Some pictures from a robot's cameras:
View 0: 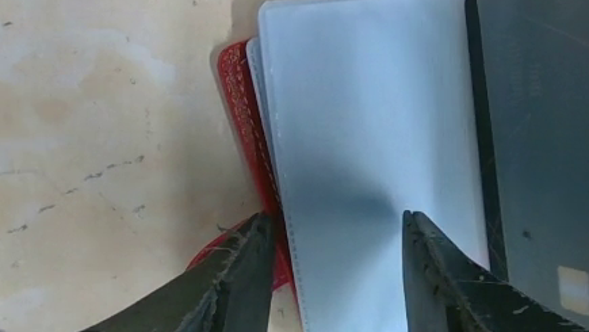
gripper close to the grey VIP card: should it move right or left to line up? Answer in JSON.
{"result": "right"}
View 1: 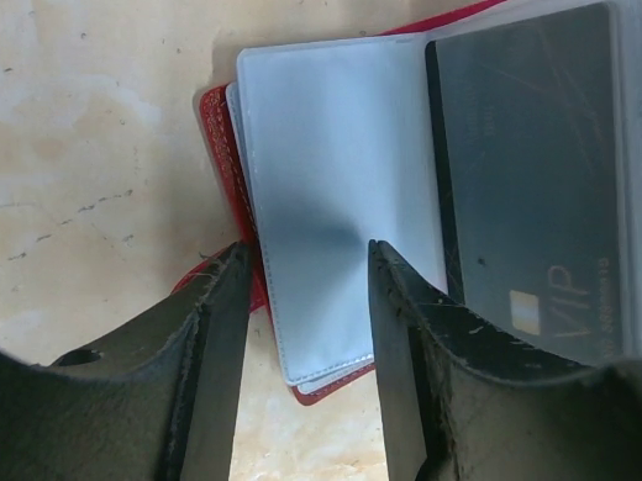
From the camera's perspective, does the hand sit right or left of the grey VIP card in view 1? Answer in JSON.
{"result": "left"}
